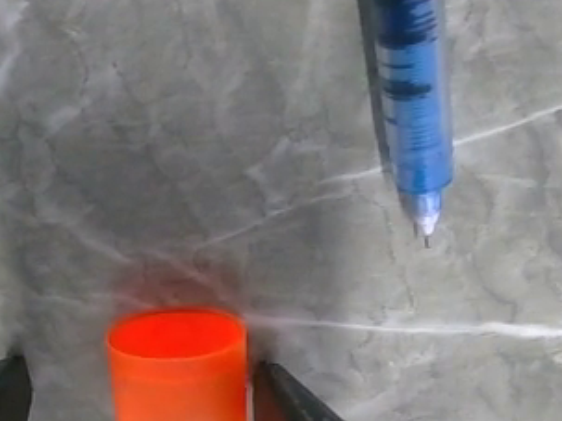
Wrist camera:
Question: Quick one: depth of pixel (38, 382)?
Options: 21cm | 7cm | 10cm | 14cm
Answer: 14cm

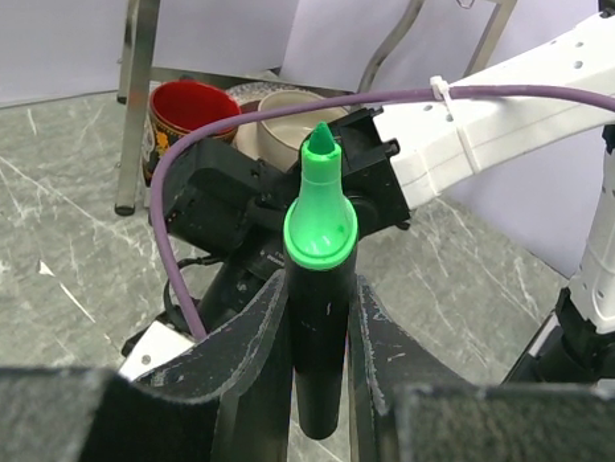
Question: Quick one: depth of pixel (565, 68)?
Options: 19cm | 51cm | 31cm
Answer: 31cm

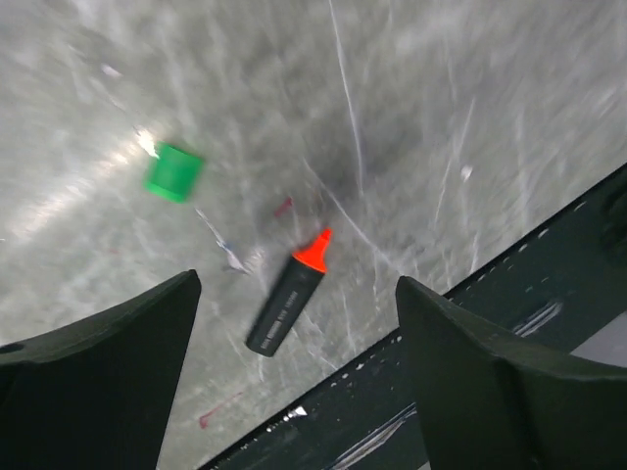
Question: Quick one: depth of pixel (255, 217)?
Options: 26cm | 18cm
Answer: 26cm

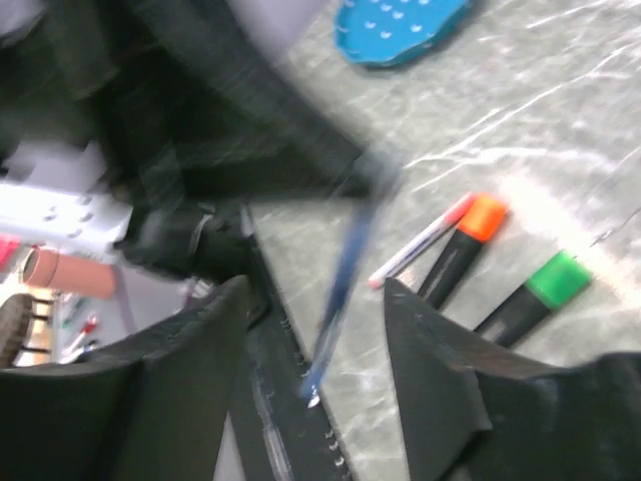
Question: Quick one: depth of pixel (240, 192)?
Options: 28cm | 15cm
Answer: 15cm

